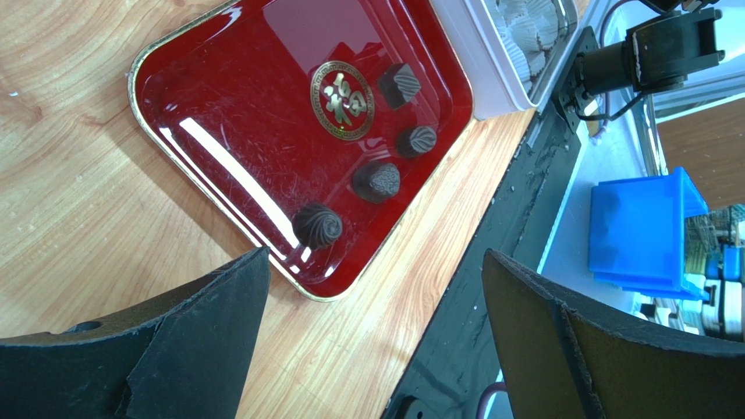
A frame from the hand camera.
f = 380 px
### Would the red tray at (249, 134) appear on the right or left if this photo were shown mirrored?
right

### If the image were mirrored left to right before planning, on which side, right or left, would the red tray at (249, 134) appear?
right

